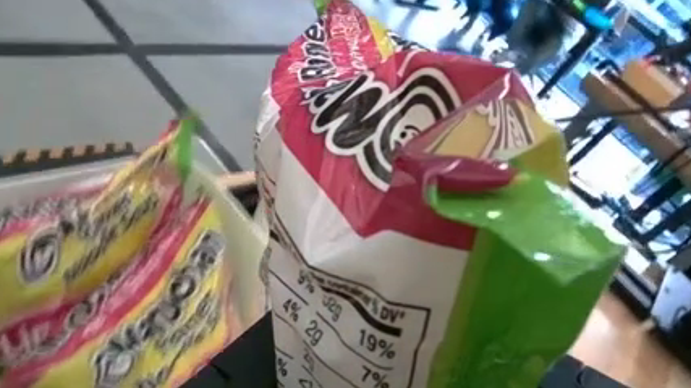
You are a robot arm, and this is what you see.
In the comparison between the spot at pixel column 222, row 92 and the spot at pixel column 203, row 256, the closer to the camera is the spot at pixel column 203, row 256.
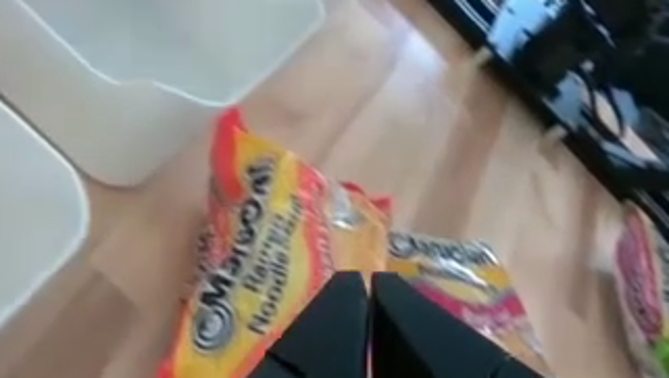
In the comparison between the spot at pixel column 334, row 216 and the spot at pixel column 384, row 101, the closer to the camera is the spot at pixel column 334, row 216.
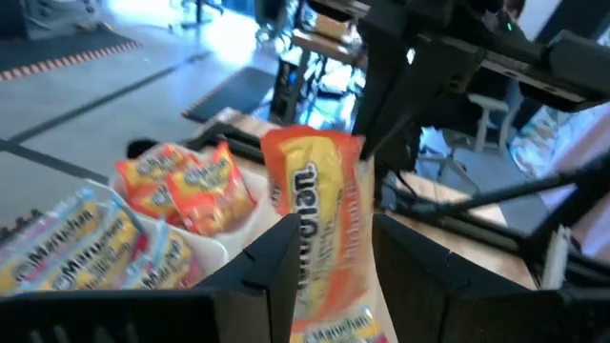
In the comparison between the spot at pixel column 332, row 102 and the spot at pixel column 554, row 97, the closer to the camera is the spot at pixel column 554, row 97.
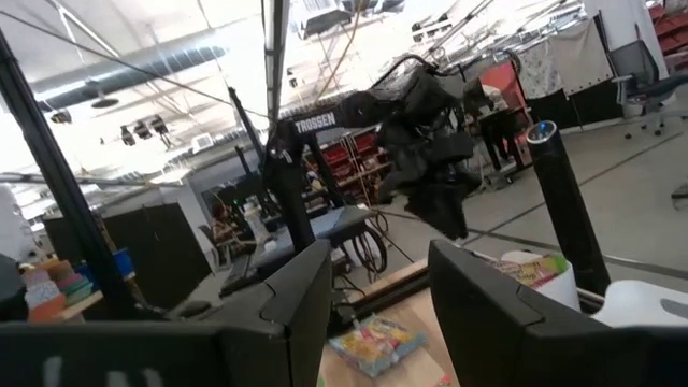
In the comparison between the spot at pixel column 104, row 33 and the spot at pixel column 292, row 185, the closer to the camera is the spot at pixel column 292, row 185.
